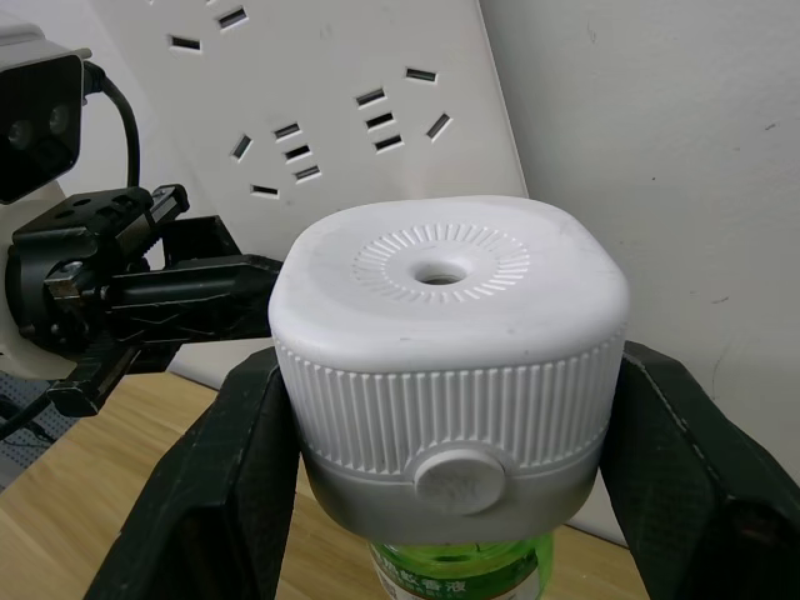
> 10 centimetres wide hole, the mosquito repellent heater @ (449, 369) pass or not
yes
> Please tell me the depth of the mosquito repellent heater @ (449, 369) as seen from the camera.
2.5 inches
